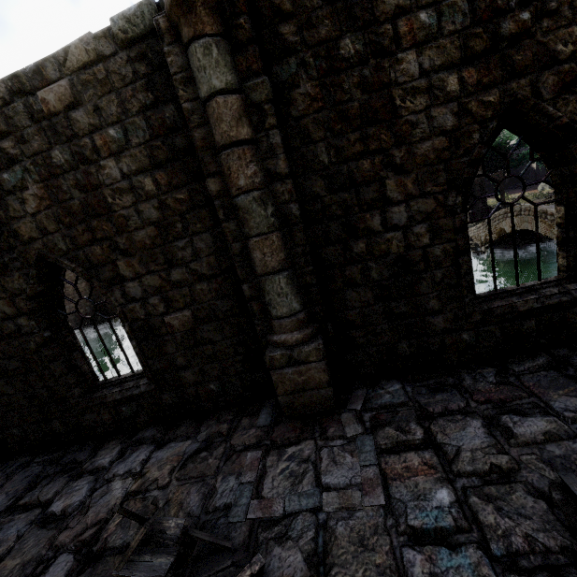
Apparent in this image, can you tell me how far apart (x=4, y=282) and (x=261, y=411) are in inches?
223

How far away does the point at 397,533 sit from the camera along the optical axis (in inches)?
128

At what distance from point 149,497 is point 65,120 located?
6.27 meters

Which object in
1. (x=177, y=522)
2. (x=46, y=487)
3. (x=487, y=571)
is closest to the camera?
(x=487, y=571)

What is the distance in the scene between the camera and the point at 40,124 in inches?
196

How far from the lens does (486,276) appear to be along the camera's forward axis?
23.0m

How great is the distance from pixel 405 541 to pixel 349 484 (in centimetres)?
89

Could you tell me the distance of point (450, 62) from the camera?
4.30 meters

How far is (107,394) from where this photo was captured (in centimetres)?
657

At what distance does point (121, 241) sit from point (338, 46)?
4.78 m

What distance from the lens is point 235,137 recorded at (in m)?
4.29

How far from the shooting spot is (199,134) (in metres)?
4.52

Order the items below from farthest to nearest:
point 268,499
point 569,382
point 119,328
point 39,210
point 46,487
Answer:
1. point 119,328
2. point 46,487
3. point 39,210
4. point 569,382
5. point 268,499

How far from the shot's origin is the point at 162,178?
5094mm

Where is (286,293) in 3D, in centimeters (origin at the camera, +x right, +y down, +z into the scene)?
(-3, 8, 496)

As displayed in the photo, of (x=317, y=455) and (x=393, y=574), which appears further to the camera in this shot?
(x=317, y=455)

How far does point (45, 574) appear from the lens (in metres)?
4.07

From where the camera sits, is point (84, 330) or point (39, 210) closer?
point (39, 210)

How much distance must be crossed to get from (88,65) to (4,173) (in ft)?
7.97

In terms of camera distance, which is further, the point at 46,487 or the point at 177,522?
the point at 46,487

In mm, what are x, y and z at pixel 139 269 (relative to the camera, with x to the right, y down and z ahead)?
(-2786, -347, 5613)

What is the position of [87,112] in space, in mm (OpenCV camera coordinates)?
(-3275, -2861, 4869)

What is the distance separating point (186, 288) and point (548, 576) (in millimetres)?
5775
